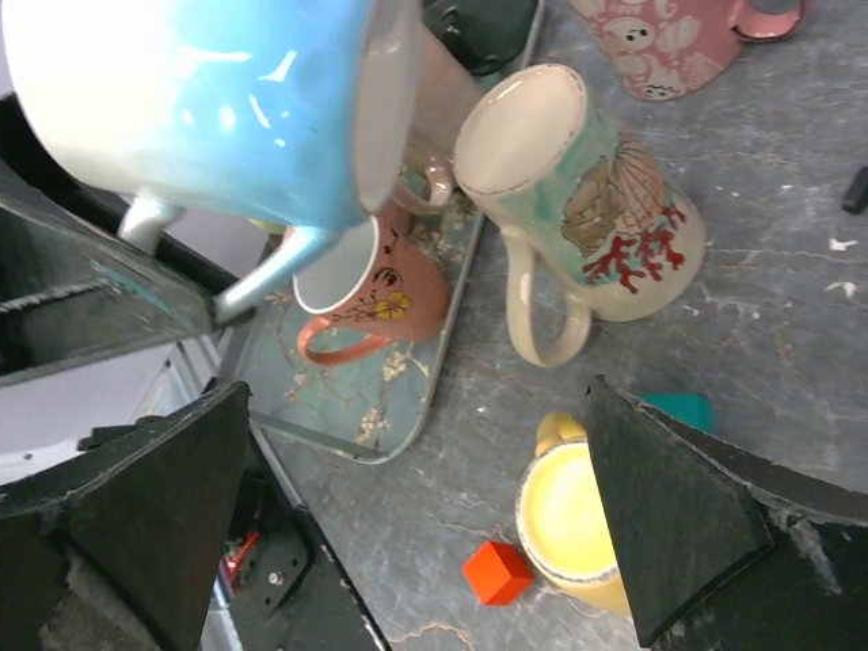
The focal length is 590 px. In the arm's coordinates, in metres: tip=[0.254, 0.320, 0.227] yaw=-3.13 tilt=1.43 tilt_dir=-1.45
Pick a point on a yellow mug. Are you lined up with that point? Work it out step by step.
Yellow mug: at (563, 532)
Where the gripper would land, going straight down: (685, 519)
Offset right in the picture ≈ -0.019 m
Offset up in the picture ≈ -0.017 m
Picture right, in the arm's axes = (cos(yaw), sin(yaw)) = (cos(-3.13), sin(-3.13)) = (-1.000, -0.012)
Picture up, in the arm's axes = (-sin(yaw), cos(yaw)) = (0.012, -1.000)
Move = offset right × picture right + offset up × picture up = -0.019 × (-1.000, -0.012) + (-0.017) × (0.012, -1.000) = (0.019, 0.017) m
Goal = tip + move = (0.254, 0.320) + (0.019, 0.017) = (0.273, 0.337) m
Distance to move = √(0.019² + 0.017²) = 0.025 m
Lined up (within 0.02 m)? 0.025 ≥ 0.02, so no
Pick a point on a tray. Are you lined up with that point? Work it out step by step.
Tray: at (351, 407)
Where the gripper would land, going straight down: (685, 519)
Offset right in the picture ≈ -0.246 m
Offset up in the picture ≈ 0.120 m
Picture right, in the arm's axes = (cos(yaw), sin(yaw)) = (cos(-3.13), sin(-3.13)) = (-1.000, -0.012)
Picture up, in the arm's axes = (-sin(yaw), cos(yaw)) = (0.012, -1.000)
Move = offset right × picture right + offset up × picture up = -0.246 × (-1.000, -0.012) + 0.120 × (0.012, -1.000) = (0.247, -0.117) m
Goal = tip + move = (0.254, 0.320) + (0.247, -0.117) = (0.501, 0.203) m
Distance to move = √(0.247² + (-0.117)²) = 0.273 m
Lined up (within 0.02 m)? 0.273 ≥ 0.02, so no
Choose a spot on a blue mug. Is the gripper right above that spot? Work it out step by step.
Blue mug: at (228, 107)
Where the gripper would land, going straight down: (685, 519)
Offset right in the picture ≈ -0.008 m
Offset up in the picture ≈ 0.056 m
Picture right, in the arm's axes = (cos(yaw), sin(yaw)) = (cos(-3.13), sin(-3.13)) = (-1.000, -0.012)
Picture up, in the arm's axes = (-sin(yaw), cos(yaw)) = (0.012, -1.000)
Move = offset right × picture right + offset up × picture up = -0.008 × (-1.000, -0.012) + 0.056 × (0.012, -1.000) = (0.009, -0.056) m
Goal = tip + move = (0.254, 0.320) + (0.009, -0.056) = (0.263, 0.264) m
Distance to move = √(0.009² + (-0.056)²) = 0.057 m
Lined up (within 0.02 m)? 0.057 ≥ 0.02, so no
